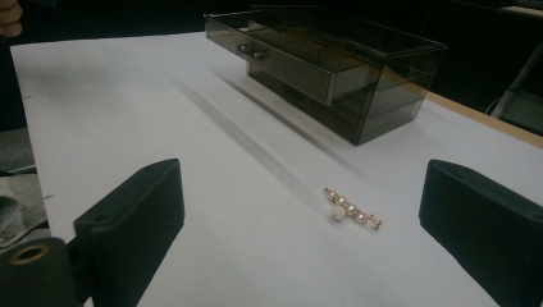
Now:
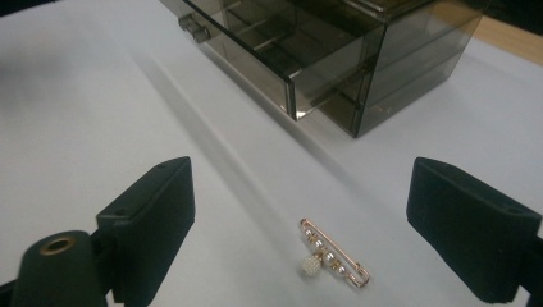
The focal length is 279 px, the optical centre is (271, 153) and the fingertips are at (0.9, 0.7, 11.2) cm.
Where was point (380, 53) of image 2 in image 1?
[379, 80]
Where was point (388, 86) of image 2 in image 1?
[381, 107]
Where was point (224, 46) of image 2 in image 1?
[275, 63]
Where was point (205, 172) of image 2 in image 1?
[243, 156]
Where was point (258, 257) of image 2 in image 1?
[294, 209]
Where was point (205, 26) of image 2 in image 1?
[261, 51]
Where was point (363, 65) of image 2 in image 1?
[368, 86]
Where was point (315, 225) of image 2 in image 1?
[335, 191]
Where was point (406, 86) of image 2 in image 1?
[390, 113]
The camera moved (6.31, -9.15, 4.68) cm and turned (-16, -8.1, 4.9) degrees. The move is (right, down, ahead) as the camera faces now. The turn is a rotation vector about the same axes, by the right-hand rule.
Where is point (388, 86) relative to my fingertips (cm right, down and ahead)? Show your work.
Match in image 1: (381, 107)
Lens distortion: small
Without the rotation = (381, 107) rotated by (16, 8.1, -4.9) degrees = (435, 0)
Parallax in y = 0 − 86 = -86 px
Pixels from centre = 0 − 153 = -153 px
Depth = (focal length × move down − pixels from centre × move ahead) / parallax = (279 × (-9.15) − (-153) × 4.68) / (-86) = (-2552.85 − (-716.04)) / (-86) = -1836.81 / (-86) = 21.4 cm
Right of the camera = (x − centre x) × depth / focal length = (388 − 271) × 21.4 / 279 = 9.0 cm
Down from the camera = (y − centre y) × depth / focal length = (86 − 153) × 21.4 / 279 = -5.1 cm
Offset = (right, down, depth) − fingertips = (9.0, -5.1, 21.4) − (0.9, 0.7, 11.2) = (8.1, -5.8, 10.2) cm
Is that point where the fingertips would close? no
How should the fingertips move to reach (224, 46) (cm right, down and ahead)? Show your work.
Match in image 1: (275, 63)
Lens distortion: small
Without the rotation = (275, 63) rotated by (16, 8.1, -4.9) degrees = (306, -38)
Parallax in y = -38 − 46 = -84 px
Pixels from centre = -38 − 153 = -191 px
Depth = (focal length × move down − pixels from centre × move ahead) / parallax = (279 × (-9.15) − (-191) × 4.68) / (-84) = (-2552.85 − (-893.88)) / (-84) = -1658.97 / (-84) = 19.7 cm
Right of the camera = (x − centre x) × depth / focal length = (224 − 271) × 19.7 / 279 = -3.3 cm
Down from the camera = (y − centre y) × depth / focal length = (46 − 153) × 19.7 / 279 = -7.6 cm
Offset = (right, down, depth) − fingertips = (-3.3, -7.6, 19.7) − (0.9, 0.7, 11.2) = (-4.2, -8.3, 8.5) cm
Is that point where the fingertips would close? no
